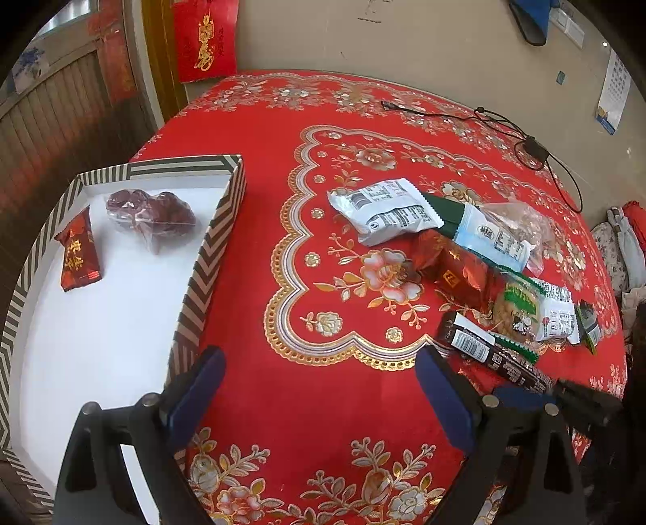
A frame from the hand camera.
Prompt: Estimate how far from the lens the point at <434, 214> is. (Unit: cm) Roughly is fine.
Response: 19

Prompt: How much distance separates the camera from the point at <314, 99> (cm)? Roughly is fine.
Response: 32

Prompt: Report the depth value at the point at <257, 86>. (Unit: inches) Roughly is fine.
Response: 14

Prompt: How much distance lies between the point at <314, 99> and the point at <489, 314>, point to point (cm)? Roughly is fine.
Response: 38

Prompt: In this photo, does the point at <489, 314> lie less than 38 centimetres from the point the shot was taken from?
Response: Yep

